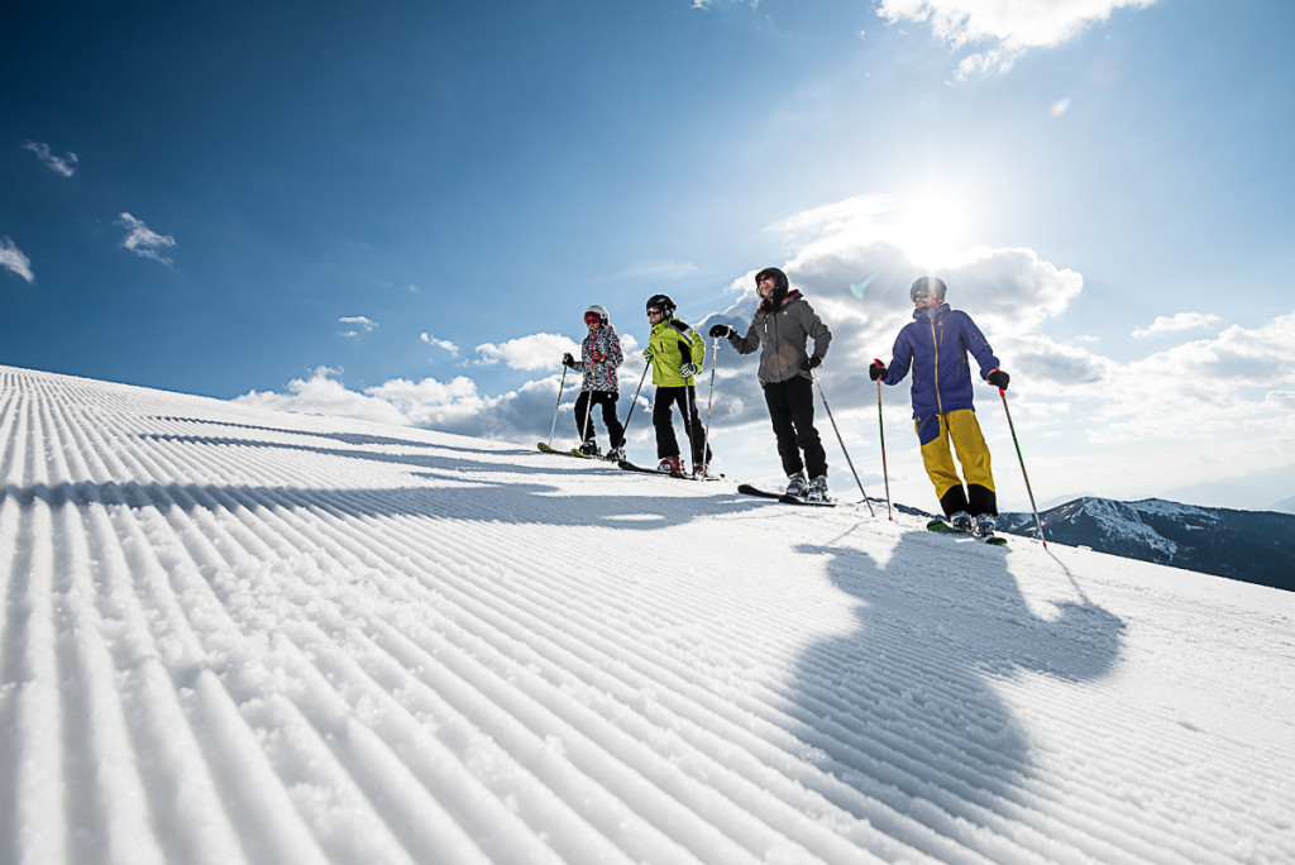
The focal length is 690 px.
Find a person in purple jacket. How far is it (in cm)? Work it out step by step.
Location: (949, 402)
Endpoints: (922, 278), (974, 533)
Apparent span = √((974 − 922)² + (533 − 278)²) = 260 px
Physical span ≈ 168.6 cm
Depth = focal length × physical span / apparent span = 690 × 168.6 / 260 = 447.4 cm
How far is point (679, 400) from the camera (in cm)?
634.4
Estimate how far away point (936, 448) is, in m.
4.51
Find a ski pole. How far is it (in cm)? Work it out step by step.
Location: (1023, 467)
Endpoints: (1000, 387), (1045, 548)
Apparent span = √((1045 − 1000)² + (548 − 387)²) = 167 px
Physical span ≈ 114.3 cm
Depth = focal length × physical span / apparent span = 690 × 114.3 / 167 = 472.3 cm
